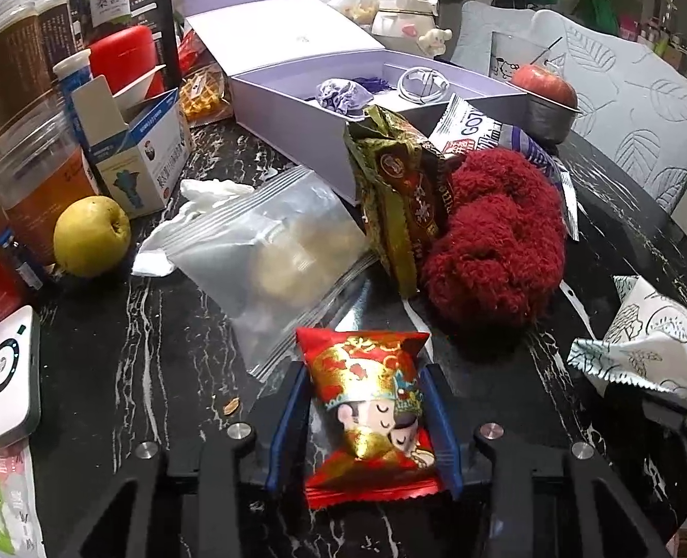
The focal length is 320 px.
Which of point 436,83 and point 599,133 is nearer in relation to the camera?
point 436,83

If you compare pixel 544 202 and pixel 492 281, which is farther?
pixel 544 202

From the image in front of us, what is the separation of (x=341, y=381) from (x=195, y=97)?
1.259ft

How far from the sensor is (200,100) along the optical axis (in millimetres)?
313

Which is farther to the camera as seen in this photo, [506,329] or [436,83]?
[436,83]

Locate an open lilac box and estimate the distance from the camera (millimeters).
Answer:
(310, 108), 189 millimeters

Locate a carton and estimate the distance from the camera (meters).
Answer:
(141, 144), 0.179 meters

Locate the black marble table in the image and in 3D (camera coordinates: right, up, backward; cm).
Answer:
(146, 352), at (-10.3, -3.7, -13.9)

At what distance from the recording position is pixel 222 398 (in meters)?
0.125

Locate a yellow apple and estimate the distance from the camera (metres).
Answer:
(91, 235), 0.146 metres

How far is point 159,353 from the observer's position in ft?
0.455

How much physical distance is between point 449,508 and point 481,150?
179mm

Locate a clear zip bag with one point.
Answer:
(280, 259)

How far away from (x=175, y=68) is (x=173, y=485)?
479 mm

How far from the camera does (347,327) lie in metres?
0.146

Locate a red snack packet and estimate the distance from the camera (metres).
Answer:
[369, 403], 0.090 metres

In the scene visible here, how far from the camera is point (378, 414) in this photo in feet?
0.289

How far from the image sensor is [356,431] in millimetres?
85

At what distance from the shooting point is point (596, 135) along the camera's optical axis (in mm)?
378

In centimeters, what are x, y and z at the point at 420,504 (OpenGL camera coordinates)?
(2.7, -8.3, -9.3)

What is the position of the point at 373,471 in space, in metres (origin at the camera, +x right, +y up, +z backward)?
(0.008, -0.057, -0.081)

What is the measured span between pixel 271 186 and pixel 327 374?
0.306 ft

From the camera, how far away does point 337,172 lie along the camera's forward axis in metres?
0.202
